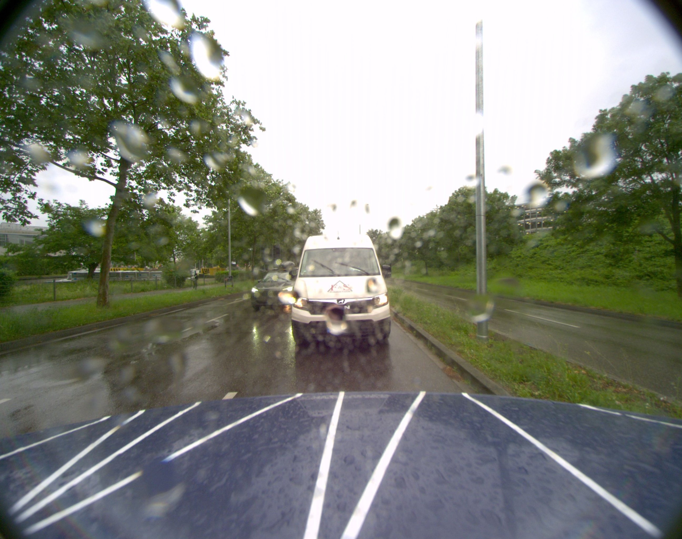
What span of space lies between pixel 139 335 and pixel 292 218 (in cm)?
1834

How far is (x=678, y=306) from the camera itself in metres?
8.50

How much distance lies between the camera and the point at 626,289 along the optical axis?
1349cm

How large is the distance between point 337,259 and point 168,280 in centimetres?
2579

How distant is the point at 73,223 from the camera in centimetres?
2177

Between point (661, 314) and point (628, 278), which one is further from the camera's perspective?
point (628, 278)

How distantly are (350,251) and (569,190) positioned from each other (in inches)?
465

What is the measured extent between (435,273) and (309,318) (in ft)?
135

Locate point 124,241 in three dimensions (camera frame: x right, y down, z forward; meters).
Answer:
(-12.54, -1.75, 13.76)

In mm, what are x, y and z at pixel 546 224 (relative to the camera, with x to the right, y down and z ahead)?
(10416, -2416, 12207)

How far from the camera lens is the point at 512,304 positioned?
1395 cm

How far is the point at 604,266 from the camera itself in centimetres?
1757

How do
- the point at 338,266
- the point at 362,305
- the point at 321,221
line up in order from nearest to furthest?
the point at 362,305
the point at 338,266
the point at 321,221

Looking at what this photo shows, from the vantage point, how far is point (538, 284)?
18.2 meters

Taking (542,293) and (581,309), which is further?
(542,293)

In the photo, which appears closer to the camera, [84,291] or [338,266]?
[338,266]

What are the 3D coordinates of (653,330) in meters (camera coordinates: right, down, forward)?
(9.58, 1.79, 7.37)

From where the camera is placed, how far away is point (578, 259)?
67.4 ft

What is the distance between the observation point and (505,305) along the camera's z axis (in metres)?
14.7

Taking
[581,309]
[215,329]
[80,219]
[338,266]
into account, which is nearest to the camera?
[338,266]

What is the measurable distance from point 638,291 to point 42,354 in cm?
2219

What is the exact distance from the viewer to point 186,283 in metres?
28.8

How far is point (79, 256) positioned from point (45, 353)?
85.5ft
